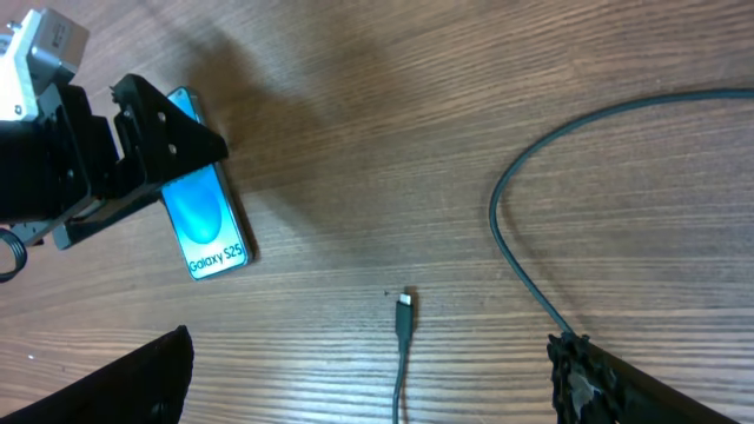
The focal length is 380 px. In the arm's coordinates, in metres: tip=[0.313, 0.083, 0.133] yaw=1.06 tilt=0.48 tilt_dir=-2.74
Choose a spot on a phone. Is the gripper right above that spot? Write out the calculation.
Phone: pixel (210, 236)
Where the gripper would land: (467, 238)
Gap right in the picture ≈ -0.197 m
Gap up in the picture ≈ -0.014 m
Picture right, in the arm's axes = (cos(yaw), sin(yaw)) = (cos(1.06), sin(1.06)) = (0.489, 0.872)
Picture up, in the arm's axes = (-sin(yaw), cos(yaw)) = (-0.872, 0.489)
Move = gap right * picture right + gap up * picture up = -0.197 * (0.489, 0.872) + (-0.014) * (-0.872, 0.489) = (-0.084, -0.179) m
Goal = tip + move = (0.313, 0.083) + (-0.084, -0.179) = (0.229, -0.096) m
Distance to move = sqrt((-0.084)^2 + (-0.179)^2) = 0.198 m
Lined up (within 0.02 m)? 0.198 >= 0.02, so no
